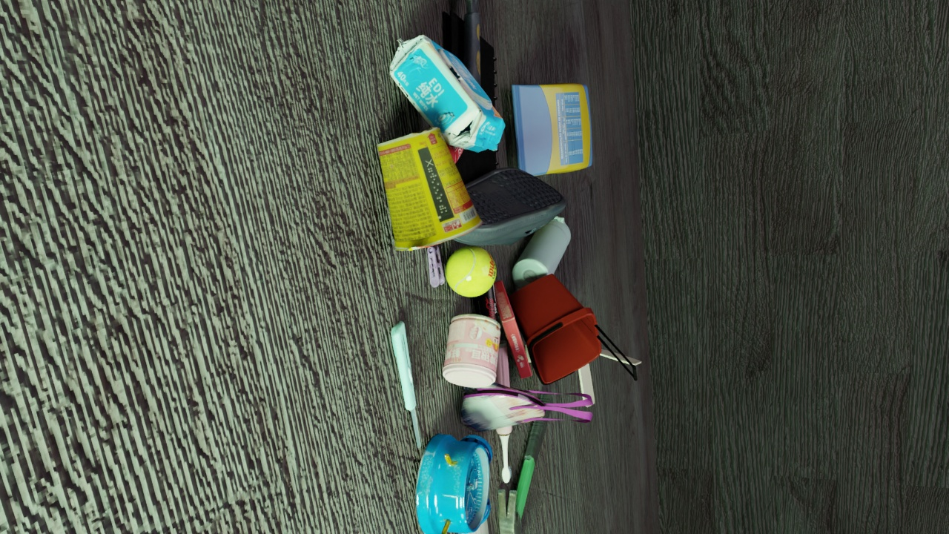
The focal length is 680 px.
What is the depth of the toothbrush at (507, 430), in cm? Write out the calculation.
Edge pixels: (504, 344), (503, 482)
Real span parallel to the image plane: about 21.0 cm
Span in pixels = sqrt((504 - 503)^2 + (482 - 344)^2) = 138 px
Depth = focal length * real span / span in pixels = 680 * 21.0 / 138 = 103.5 cm
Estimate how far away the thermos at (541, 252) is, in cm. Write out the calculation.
Edge pixels: (560, 217), (517, 288)
Real span parallel to the image plane: about 14.9 cm
Span in pixels = sqrt((560 - 517)^2 + (288 - 217)^2) = 83 px
Depth = focal length * real span / span in pixels = 680 * 14.9 / 83 = 122.1 cm
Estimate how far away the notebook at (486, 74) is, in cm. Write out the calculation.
Edge pixels: (453, 8), (473, 180)
Real span parallel to the image plane: about 24.4 cm
Span in pixels = sqrt((473 - 453)^2 + (180 - 8)^2) = 173 px
Depth = focal length * real span / span in pixels = 680 * 24.4 / 173 = 95.9 cm
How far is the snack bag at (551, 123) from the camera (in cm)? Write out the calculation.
Edge pixels: (550, 84), (550, 174)
Real span parallel to the image plane: about 15.8 cm
Span in pixels = 174 - 84 = 90 px
Depth = focal length * real span / span in pixels = 680 * 15.8 / 90 = 119.4 cm
